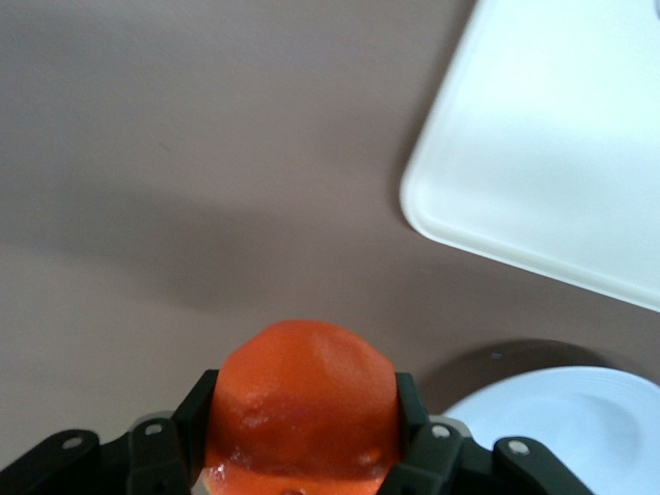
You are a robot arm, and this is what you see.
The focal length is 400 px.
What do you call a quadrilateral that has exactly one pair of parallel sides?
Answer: It is called a trapezoid, or a trapezium in British English.
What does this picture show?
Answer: A shiny orange-red object sits between two black gripper jaws above a plain greyish-brown surface, with a white tray and a round white dish to the right.
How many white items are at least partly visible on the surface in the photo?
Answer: Two white items
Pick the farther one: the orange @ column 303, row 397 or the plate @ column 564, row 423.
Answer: plate
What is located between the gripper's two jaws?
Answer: A rounded, shiny orange-red object is between the jaws.
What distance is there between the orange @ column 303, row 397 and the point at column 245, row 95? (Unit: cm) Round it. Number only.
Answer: 18
